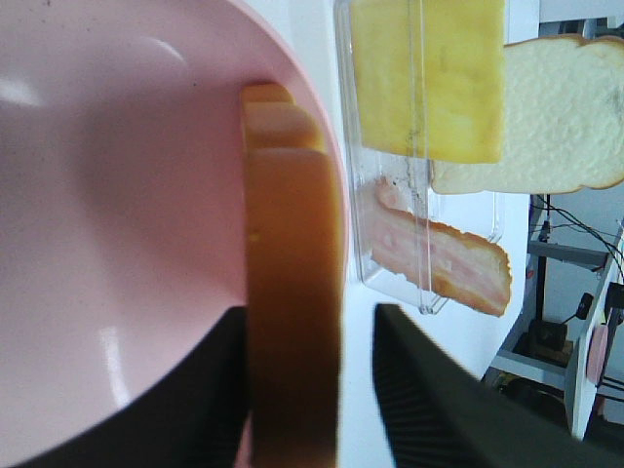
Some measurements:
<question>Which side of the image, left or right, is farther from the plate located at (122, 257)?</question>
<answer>right</answer>
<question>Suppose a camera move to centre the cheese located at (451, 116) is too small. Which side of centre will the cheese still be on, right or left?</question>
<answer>right</answer>
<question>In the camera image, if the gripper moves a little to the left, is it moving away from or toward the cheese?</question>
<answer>away from</answer>
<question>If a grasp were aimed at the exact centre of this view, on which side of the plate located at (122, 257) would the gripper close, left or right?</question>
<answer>right</answer>
